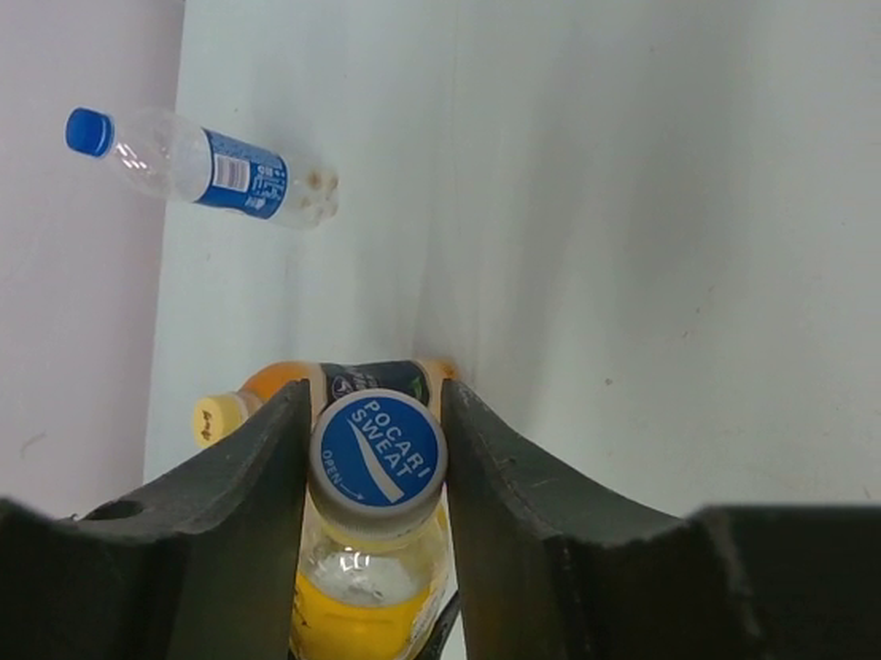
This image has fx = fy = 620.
Q1. Does the orange bottle at (218, 415) fail to be nearer the camera than the white cap at (377, 455)?
A1. Yes.

Q2. If you crop this photo from the top edge downward, is the blue cap at (91, 129) the last of the two to be cut away, compared with the orange bottle at (218, 415)?
A2. No.

Q3. In a horizontally flipped copy of this photo, is the blue cap at (91, 129) to the right or left of the white cap at (377, 455)?
A3. Right.

Q4. From the camera's perspective, is 'to the left of the white cap at (377, 455)' a wrong description of where the blue cap at (91, 129) is?
A4. No.

